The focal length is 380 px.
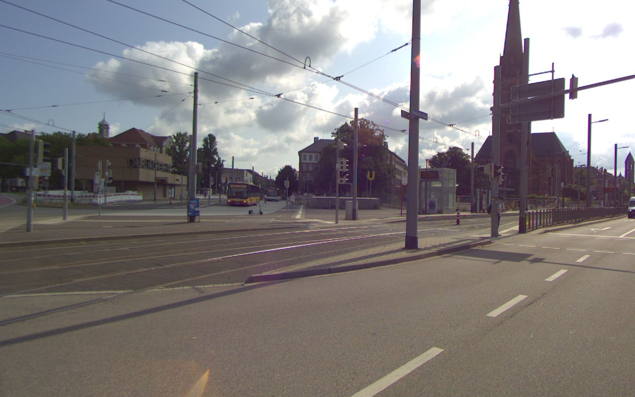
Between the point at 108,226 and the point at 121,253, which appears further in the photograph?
the point at 108,226

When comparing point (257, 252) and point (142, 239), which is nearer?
point (257, 252)

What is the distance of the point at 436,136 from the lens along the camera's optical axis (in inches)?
435

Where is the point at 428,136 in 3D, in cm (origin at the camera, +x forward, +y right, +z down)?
(1121, 339, -180)

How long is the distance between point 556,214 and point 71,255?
2431 centimetres

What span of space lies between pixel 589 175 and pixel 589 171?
1.20 ft

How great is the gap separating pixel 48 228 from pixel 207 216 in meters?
7.90

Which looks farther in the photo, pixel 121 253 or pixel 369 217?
pixel 369 217

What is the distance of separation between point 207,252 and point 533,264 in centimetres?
785

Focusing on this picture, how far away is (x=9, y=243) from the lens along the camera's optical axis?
413 inches

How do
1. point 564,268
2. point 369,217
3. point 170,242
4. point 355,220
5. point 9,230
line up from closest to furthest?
1. point 564,268
2. point 170,242
3. point 9,230
4. point 355,220
5. point 369,217

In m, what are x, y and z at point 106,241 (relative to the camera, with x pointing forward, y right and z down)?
(11.61, -6.30, 1.23)

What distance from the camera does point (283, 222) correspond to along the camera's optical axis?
59.5 feet

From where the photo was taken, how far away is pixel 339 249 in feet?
35.8

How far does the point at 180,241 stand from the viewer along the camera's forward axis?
39.0ft

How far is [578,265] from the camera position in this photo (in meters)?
8.14

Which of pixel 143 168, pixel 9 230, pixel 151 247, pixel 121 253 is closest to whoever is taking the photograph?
pixel 121 253

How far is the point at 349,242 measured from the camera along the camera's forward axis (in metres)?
12.3

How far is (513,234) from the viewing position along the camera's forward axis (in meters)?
15.0

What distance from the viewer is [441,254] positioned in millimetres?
9483

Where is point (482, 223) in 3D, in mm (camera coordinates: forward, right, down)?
(22026, 9867, 1472)

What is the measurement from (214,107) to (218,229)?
841 cm

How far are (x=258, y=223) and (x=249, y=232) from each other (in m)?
2.24
